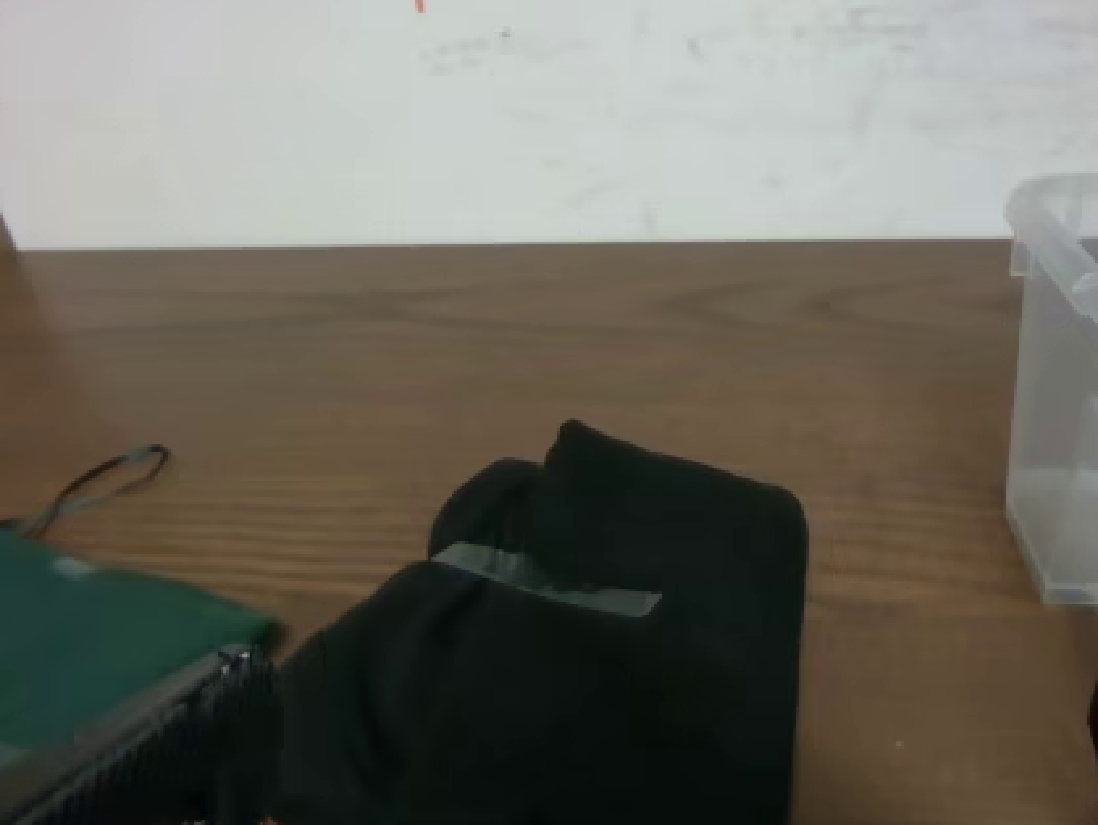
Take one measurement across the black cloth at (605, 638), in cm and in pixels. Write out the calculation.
Real size: about 14.5 cm
Edges: (318, 635), (796, 640)
Apparent size = sqrt((796 - 318)^2 + (640 - 635)^2) = 478 px
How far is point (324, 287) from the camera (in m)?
0.58
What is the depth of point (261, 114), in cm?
59.8
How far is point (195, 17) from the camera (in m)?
0.57
